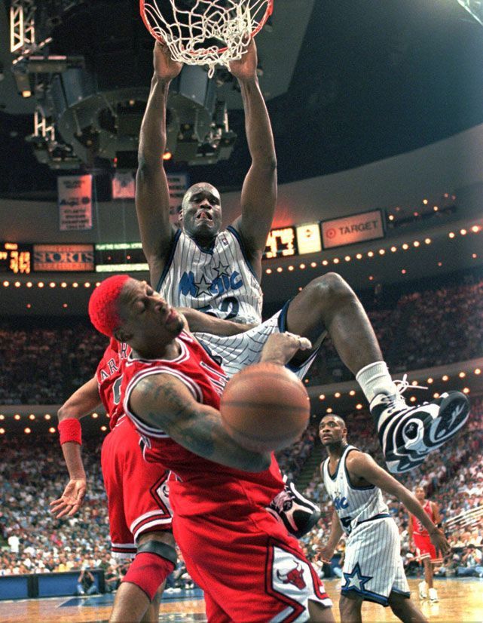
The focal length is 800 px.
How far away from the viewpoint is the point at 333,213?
2825cm

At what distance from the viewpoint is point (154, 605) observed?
4.41 meters

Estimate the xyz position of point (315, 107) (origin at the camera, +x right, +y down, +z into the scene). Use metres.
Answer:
(2.40, -6.63, 26.00)

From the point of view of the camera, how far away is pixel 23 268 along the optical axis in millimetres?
26625

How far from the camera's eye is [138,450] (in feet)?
14.4

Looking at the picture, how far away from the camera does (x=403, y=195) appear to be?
27.4 meters

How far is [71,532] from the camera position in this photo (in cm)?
2258

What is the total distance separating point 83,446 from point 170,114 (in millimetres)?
13790

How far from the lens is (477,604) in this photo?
10.4 meters

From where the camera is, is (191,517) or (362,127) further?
(362,127)

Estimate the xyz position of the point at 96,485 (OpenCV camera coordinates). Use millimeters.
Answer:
(-4581, 5500, 25297)

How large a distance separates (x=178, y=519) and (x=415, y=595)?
1091cm

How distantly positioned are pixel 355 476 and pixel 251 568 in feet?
11.7

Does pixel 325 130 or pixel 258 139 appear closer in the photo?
pixel 258 139

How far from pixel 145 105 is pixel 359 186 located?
13053 millimetres

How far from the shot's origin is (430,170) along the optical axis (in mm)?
27016

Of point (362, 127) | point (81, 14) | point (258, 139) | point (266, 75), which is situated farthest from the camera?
point (362, 127)

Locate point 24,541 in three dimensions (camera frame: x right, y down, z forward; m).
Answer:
(-6.00, 6.35, 22.09)

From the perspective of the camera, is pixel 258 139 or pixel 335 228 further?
pixel 335 228

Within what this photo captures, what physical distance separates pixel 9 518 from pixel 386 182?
644 inches

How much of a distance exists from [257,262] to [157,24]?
1.85 metres

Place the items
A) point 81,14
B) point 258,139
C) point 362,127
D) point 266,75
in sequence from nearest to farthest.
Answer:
1. point 258,139
2. point 81,14
3. point 266,75
4. point 362,127

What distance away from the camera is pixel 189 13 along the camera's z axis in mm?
6664
